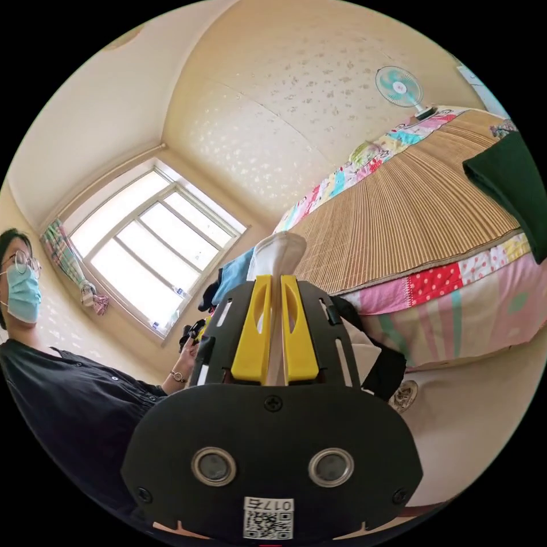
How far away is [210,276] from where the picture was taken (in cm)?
200.7

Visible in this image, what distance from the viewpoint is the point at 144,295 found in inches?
64.11

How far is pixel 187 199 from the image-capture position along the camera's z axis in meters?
2.35

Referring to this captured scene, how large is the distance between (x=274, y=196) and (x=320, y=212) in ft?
4.57

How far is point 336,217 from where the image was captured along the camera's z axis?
2.683 feet

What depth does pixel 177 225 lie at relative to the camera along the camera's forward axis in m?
2.17

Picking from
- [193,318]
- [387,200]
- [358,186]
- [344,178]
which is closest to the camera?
[387,200]

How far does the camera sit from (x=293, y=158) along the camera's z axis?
67.38 inches

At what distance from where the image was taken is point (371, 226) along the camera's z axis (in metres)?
0.51

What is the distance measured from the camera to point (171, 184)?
221.1 centimetres

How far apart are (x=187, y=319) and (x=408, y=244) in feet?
6.64

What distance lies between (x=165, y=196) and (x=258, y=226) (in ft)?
5.56

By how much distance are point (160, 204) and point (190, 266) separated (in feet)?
4.03

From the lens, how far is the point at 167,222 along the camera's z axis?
2093 millimetres

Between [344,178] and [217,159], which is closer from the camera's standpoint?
[344,178]

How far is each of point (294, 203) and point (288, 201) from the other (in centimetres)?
9.0

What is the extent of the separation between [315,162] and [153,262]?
2.46 meters

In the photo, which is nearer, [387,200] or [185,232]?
[387,200]

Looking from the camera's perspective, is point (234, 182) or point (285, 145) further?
point (234, 182)

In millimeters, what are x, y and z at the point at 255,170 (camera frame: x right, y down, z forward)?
(-251, -1471, 2024)

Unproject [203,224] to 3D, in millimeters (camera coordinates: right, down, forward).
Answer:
(-1129, -806, 2401)

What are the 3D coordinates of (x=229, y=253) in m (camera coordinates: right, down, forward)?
(-0.627, -0.283, 2.205)

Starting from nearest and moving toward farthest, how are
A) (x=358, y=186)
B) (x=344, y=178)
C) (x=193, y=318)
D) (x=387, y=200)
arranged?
(x=387, y=200)
(x=358, y=186)
(x=344, y=178)
(x=193, y=318)
